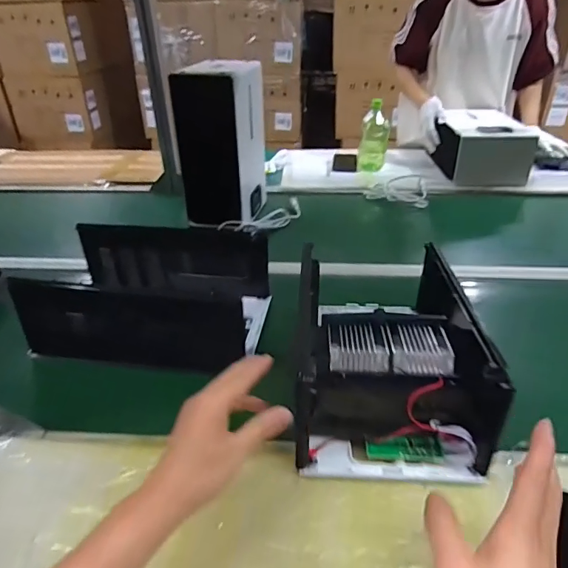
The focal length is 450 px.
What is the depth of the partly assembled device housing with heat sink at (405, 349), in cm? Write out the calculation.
Endpoints: (427, 243), (427, 480)
Real size ≈ 29.4 cm
Size in the image = 480 - 243 = 237 px
Depth = focal length × real size / size in the image = 450 × 29.4 / 237 = 55.8 cm
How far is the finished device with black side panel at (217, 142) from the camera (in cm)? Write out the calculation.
Endpoints: (215, 59), (232, 222)
Real size ≈ 37.3 cm
Size in the image = √((232 - 215)² + (222 - 59)²) = 164 px
Depth = focal length × real size / size in the image = 450 × 37.3 / 164 = 102.3 cm
